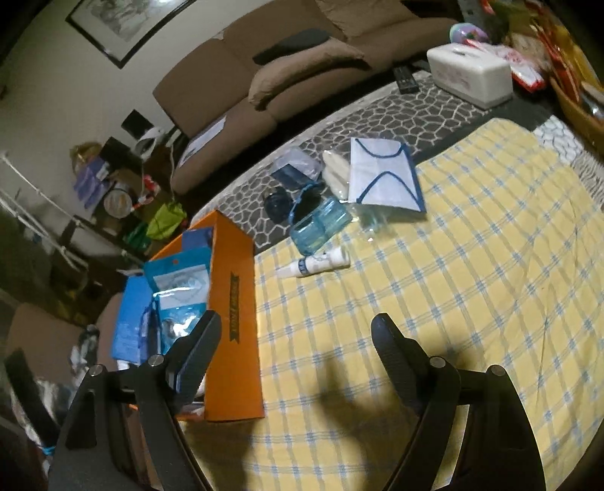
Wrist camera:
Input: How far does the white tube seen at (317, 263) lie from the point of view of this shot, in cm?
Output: The white tube seen at (317, 263) is at a depth of 28.8 centimetres.
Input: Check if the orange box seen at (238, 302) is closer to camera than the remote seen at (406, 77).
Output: Yes
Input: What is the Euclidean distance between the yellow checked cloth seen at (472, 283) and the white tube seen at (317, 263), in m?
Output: In the real scene, the yellow checked cloth seen at (472, 283) and the white tube seen at (317, 263) are separated by 0.186 metres, point to point.
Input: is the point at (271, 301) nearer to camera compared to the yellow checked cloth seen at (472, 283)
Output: No
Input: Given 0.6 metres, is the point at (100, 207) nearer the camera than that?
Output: No
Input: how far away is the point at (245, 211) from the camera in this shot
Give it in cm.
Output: The point at (245, 211) sits 47.9 centimetres from the camera.
